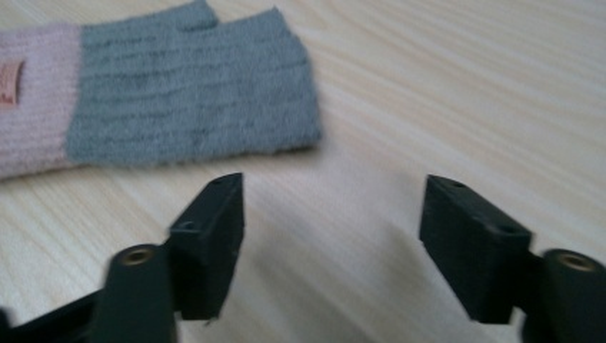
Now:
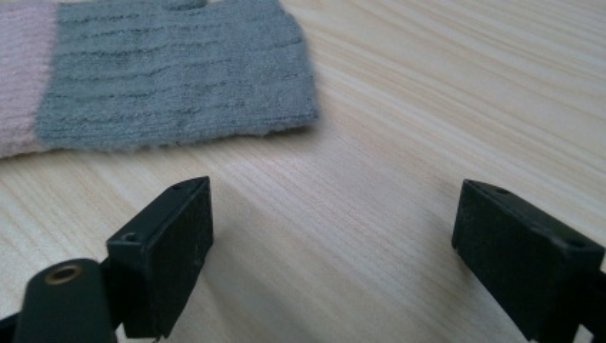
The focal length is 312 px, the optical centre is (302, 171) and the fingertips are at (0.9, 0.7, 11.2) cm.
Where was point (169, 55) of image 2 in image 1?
[184, 76]
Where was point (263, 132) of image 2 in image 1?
[271, 150]
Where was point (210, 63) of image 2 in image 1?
[222, 84]
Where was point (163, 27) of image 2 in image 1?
[178, 50]
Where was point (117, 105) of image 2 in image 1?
[138, 124]
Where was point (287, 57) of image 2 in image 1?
[293, 79]
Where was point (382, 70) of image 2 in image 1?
[381, 90]
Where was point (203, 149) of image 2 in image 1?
[216, 166]
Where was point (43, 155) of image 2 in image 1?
[72, 170]
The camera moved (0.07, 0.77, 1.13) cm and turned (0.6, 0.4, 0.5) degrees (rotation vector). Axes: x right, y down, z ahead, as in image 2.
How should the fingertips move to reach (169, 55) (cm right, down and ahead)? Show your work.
In image 1: (184, 76)
Lens distortion: small
Without the rotation = (184, 76) rotated by (-0.6, -0.4, -0.5) degrees = (181, 80)
Parallax in y = 80 - 55 = 25 px
Pixels from centre = 80 - 171 = -91 px
Depth = (focal length * move down - pixels from centre * move ahead) / parallax = (312 * 0.77 - (-91) * 1.13) / 25 = (240.24 - (-102.83)) / 25 = 343.07 / 25 = 13.7 cm
Right of the camera = (x - centre x) * depth / focal length = (169 - 302) * 13.7 / 312 = -5.8 cm
Down from the camera = (y - centre y) * depth / focal length = (55 - 171) * 13.7 / 312 = -5.1 cm
Offset = (right, down, depth) - fingertips = (-5.8, -5.1, 13.7) - (0.9, 0.7, 11.2) = (-6.7, -5.8, 2.5) cm
Would closing now pinch that exact spot? no
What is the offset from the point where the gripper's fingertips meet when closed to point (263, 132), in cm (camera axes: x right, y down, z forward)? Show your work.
In image 1: (271, 150)
Lens distortion: small
Without the rotation = (271, 150) rotated by (-0.6, -0.4, -0.5) degrees = (269, 154)
Parallax in y = 154 - 132 = 22 px
Pixels from centre = 154 - 171 = -17 px
Depth = (focal length * move down - pixels from centre * move ahead) / parallax = (312 * 0.77 - (-17) * 1.13) / 22 = (240.24 - (-19.21)) / 22 = 259.45 / 22 = 11.8 cm
Right of the camera = (x - centre x) * depth / focal length = (263 - 302) * 11.8 / 312 = -1.5 cm
Down from the camera = (y - centre y) * depth / focal length = (132 - 171) * 11.8 / 312 = -1.5 cm
Offset = (right, down, depth) - fingertips = (-1.5, -1.5, 11.8) - (0.9, 0.7, 11.2) = (-2.4, -2.2, 0.6) cm
Would closing now pinch that exact spot? no
